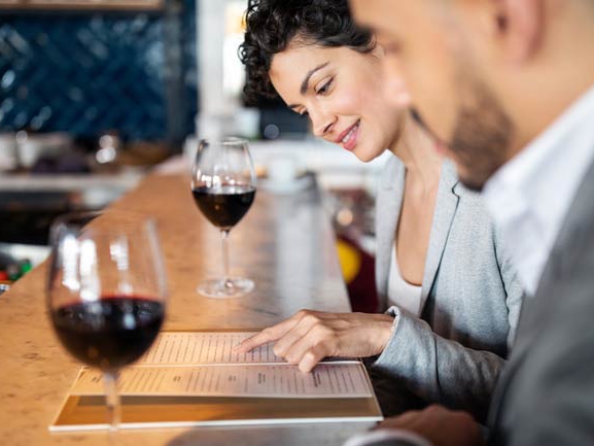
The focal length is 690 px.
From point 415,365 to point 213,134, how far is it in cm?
247

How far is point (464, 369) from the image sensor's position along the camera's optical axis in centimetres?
116

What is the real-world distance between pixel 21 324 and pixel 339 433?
0.63 metres

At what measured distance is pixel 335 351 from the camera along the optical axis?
1028 mm

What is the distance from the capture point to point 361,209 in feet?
10.6

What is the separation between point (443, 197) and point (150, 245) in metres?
0.89

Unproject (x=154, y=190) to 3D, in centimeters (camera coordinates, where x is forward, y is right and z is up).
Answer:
(246, -50, 12)

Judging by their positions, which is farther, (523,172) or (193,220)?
(193,220)

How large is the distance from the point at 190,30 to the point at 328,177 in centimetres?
161

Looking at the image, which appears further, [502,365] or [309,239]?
[309,239]

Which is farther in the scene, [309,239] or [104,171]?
[104,171]

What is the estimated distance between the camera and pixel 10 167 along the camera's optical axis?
4.24 m

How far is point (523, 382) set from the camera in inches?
26.3

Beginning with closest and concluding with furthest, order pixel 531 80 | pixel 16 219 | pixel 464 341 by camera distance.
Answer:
pixel 531 80
pixel 464 341
pixel 16 219

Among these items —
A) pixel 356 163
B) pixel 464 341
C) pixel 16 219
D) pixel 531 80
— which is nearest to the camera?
pixel 531 80

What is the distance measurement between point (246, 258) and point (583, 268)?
3.70 ft

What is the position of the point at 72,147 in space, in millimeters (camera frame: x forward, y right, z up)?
(4759, -1521, 510)

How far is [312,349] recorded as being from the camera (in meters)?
1.00

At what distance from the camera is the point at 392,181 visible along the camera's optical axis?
186 centimetres

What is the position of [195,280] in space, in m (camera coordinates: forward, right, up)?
(1.46, -0.21, -0.12)

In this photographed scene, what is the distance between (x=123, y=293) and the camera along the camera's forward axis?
2.41 feet

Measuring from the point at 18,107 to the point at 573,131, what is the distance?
510 centimetres

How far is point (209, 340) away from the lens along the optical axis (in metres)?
1.10
